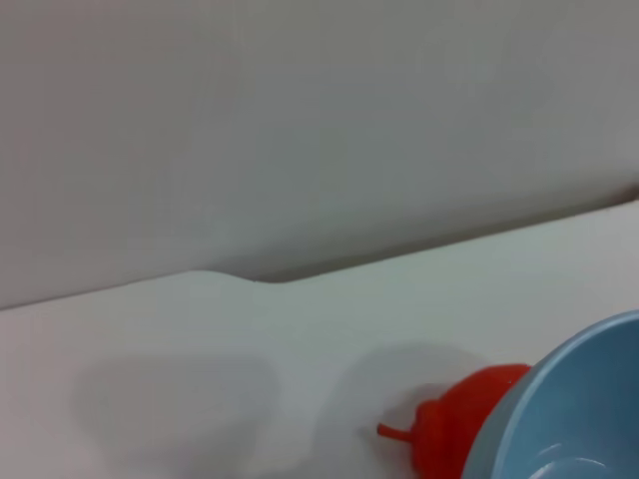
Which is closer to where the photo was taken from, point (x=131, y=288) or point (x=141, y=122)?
point (x=141, y=122)

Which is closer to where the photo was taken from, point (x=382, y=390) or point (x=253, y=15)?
point (x=253, y=15)

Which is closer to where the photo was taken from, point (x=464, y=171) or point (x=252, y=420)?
point (x=252, y=420)

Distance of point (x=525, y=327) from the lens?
39.1 centimeters

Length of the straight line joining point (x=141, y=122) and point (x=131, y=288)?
12.7 centimeters

